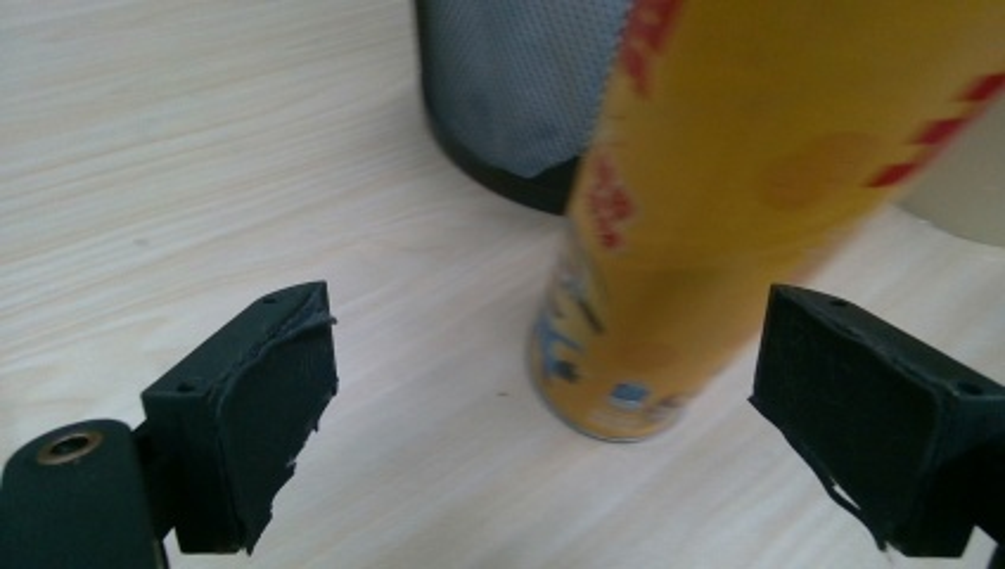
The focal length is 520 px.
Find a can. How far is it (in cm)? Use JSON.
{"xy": [785, 103], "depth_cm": 8.4}
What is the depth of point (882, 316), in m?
0.24
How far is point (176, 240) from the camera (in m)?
0.22
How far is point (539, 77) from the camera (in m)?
0.21
